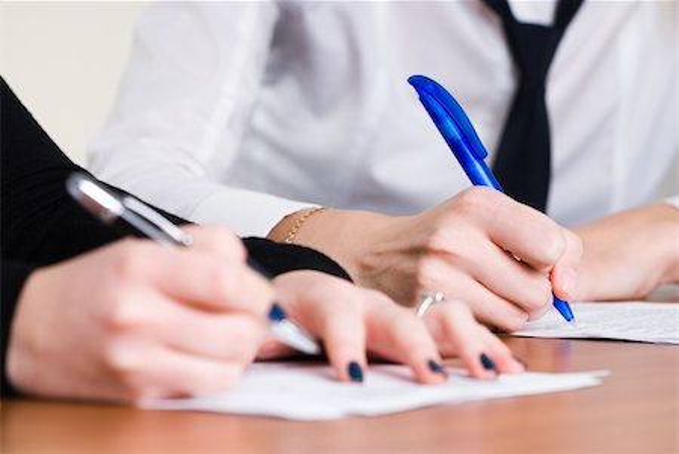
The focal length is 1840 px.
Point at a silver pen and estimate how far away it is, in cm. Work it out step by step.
Pixel: (169, 236)
Edges: (70, 175), (320, 350)
Size in the image = sqrt((320 - 70)^2 + (350 - 175)^2) = 305 px
Physical size: about 12.6 cm
Depth = focal length * physical size / size in the image = 1840 * 12.6 / 305 = 76.0 cm
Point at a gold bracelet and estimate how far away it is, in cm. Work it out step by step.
Pixel: (301, 222)
Edges: (284, 242), (317, 207)
Size in the image = sqrt((317 - 284)^2 + (242 - 207)^2) = 48 px
Physical size: about 3.0 cm
Depth = focal length * physical size / size in the image = 1840 * 3.0 / 48 = 115.0 cm
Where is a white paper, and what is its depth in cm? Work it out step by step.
Pixel: (361, 398)
Edges: (148, 403), (601, 376)
Size in the image = sqrt((601 - 148)^2 + (403 - 376)^2) = 454 px
Physical size: about 19.5 cm
Depth = focal length * physical size / size in the image = 1840 * 19.5 / 454 = 79.0 cm
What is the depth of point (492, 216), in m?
1.008
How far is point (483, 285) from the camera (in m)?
1.018
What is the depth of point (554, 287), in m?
1.030
